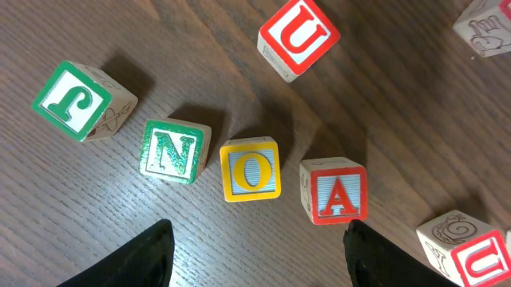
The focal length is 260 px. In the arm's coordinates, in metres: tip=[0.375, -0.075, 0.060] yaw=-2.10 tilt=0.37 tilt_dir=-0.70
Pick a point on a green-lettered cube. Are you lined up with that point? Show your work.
Green-lettered cube: at (176, 139)
Going straight down, the gripper lands at: (250, 201)
Error right in the image ≈ -0.038 m
Error up in the image ≈ 0.032 m
Image right, in the arm's axes = (cos(yaw), sin(yaw)) = (cos(-2.10), sin(-2.10)) = (-0.505, -0.863)
Image up, in the arm's axes = (-sin(yaw), cos(yaw)) = (0.863, -0.505)
Move = error right × image right + error up × image up = -0.038 × (-0.505, -0.863) + 0.032 × (0.863, -0.505) = (0.047, 0.017) m
New position = tip + move = (0.375, -0.075) + (0.047, 0.017) = (0.422, -0.058) m
Distance to move = √(0.047² + 0.017²) = 0.050 m
Lined up (within 0.02 m)? 0.050 ≥ 0.02, so no
